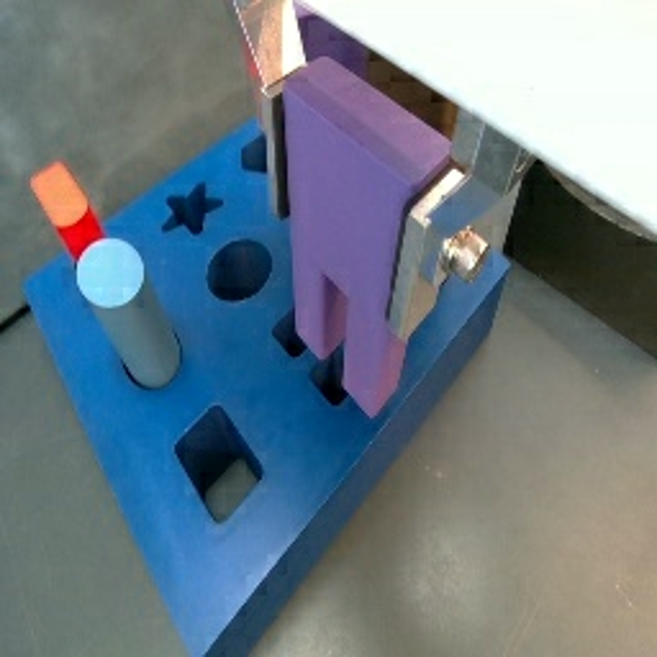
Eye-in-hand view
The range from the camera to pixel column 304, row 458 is 0.194 metres.
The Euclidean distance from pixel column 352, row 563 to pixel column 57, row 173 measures 0.240 metres.
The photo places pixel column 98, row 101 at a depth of 0.346 metres.
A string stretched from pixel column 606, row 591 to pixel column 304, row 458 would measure 0.161 metres.
